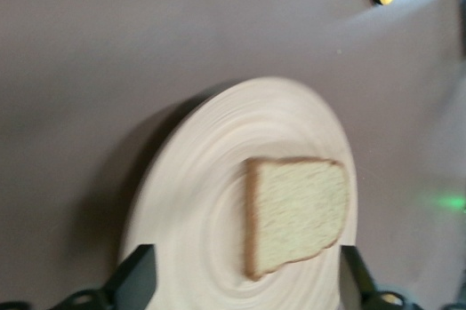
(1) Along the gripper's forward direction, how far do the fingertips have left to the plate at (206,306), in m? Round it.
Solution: 0.12 m.
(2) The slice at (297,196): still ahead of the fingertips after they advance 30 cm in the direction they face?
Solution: No.
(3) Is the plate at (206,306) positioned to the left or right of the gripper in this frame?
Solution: Left.
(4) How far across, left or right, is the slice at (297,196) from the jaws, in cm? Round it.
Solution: 4 cm to the right.
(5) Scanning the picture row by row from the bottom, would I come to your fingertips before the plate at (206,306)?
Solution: No.
